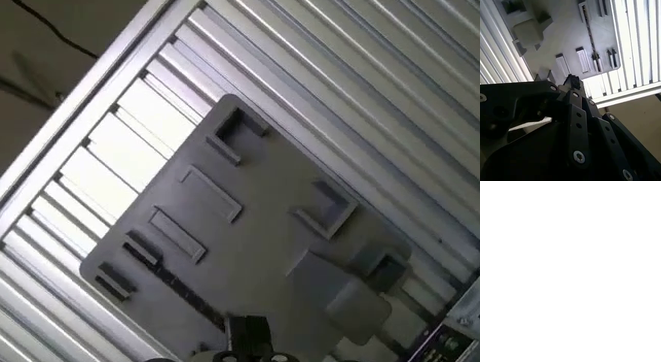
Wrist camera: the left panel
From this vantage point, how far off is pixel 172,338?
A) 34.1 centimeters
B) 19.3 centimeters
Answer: A
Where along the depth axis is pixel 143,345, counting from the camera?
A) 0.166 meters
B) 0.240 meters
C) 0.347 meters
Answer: C
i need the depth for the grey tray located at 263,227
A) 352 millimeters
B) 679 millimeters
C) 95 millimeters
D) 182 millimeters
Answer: A
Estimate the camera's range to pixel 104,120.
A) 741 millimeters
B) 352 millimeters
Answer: B
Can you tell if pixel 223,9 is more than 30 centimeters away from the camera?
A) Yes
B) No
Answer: A
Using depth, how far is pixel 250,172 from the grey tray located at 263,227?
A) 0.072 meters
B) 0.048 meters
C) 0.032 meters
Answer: B
